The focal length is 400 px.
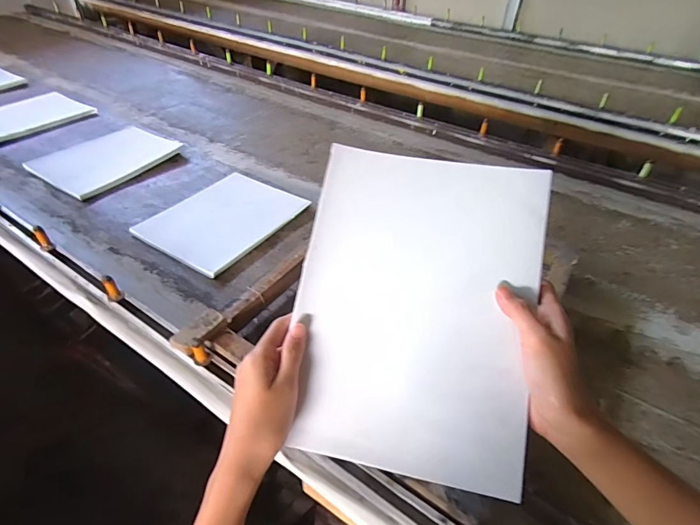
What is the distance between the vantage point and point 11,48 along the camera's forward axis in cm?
153.7

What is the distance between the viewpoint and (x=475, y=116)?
1389 mm

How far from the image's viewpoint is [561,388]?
278 mm

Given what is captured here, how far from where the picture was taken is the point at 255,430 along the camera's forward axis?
283 millimetres

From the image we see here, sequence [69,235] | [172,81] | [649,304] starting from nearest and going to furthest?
1. [649,304]
2. [69,235]
3. [172,81]

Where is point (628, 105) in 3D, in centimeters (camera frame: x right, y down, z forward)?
(98.1, -55.2, 139.4)

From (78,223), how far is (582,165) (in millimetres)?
1109

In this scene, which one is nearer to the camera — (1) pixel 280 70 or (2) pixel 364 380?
(2) pixel 364 380

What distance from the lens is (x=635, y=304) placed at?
0.663 m

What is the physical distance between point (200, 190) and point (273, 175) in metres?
0.168

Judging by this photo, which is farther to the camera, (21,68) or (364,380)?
(21,68)

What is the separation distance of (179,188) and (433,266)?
0.710 meters

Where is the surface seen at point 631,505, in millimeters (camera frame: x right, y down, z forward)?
(191, 165, 269)

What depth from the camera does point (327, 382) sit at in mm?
333

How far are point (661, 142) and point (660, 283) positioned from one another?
65.8 cm

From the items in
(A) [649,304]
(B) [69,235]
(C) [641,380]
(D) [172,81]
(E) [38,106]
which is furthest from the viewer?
(D) [172,81]

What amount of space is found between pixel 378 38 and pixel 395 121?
89.5cm

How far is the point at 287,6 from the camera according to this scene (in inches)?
91.09

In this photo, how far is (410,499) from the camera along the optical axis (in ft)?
1.348

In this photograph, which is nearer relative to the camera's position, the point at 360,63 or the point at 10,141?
the point at 10,141

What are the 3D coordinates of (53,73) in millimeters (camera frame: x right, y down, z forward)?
(-1057, -674, 1411)

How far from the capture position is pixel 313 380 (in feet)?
1.082

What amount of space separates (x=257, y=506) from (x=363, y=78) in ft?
4.912
